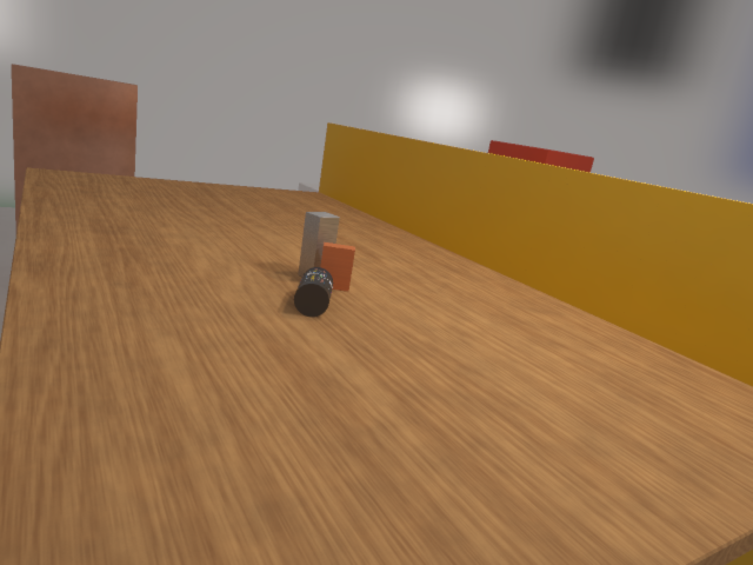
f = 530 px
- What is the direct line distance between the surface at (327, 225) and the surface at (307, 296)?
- 21.6 centimeters
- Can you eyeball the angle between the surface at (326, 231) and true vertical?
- 0 degrees
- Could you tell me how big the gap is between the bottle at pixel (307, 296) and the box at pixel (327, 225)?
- 4.3 centimeters
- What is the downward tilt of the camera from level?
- 16 degrees
